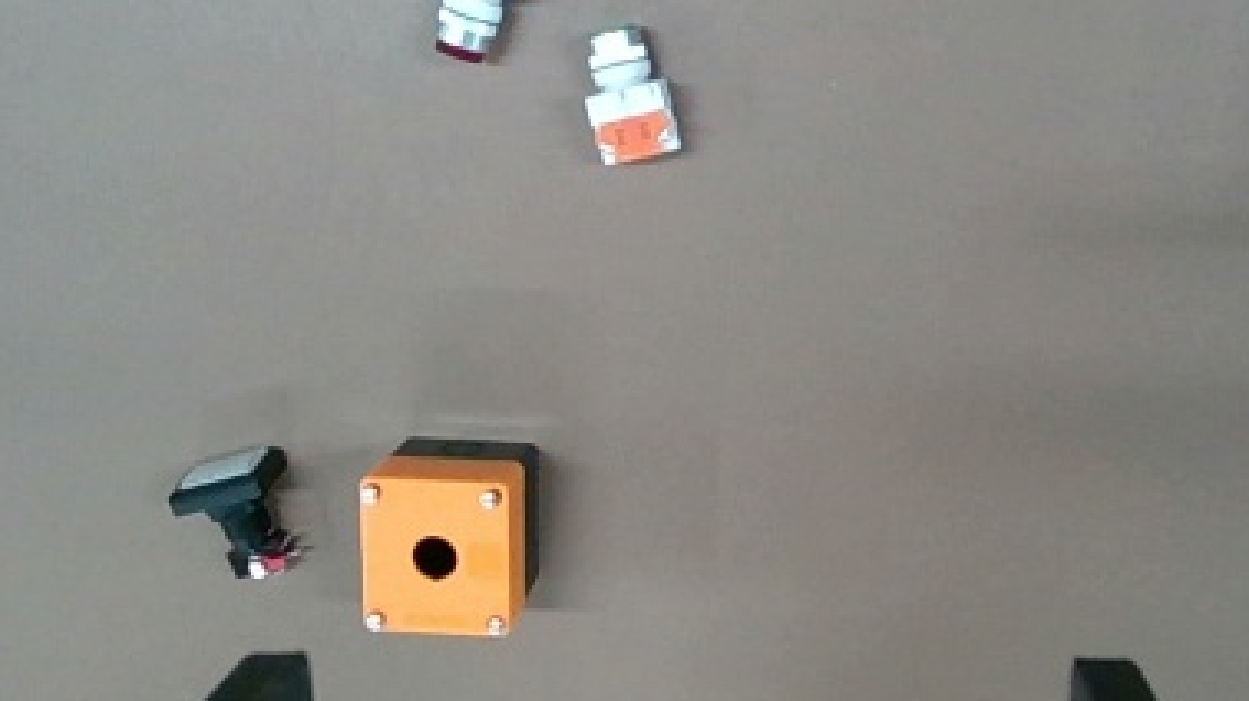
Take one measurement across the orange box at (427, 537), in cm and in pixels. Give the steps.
Physical size ≈ 8.1 cm
Edges: (361, 537), (533, 537)
Size in the image = 533 - 361 = 172 px
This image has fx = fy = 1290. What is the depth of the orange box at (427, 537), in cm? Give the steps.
Depth = focal length · physical size / size in the image = 1290 · 8.1 / 172 = 60.8 cm
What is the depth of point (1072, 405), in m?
0.64
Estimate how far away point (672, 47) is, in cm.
62.5
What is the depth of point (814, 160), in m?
0.63
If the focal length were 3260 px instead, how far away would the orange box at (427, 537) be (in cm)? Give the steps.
Depth = focal length · physical size / size in the image = 3260 · 8.1 / 172 = 153.5 cm
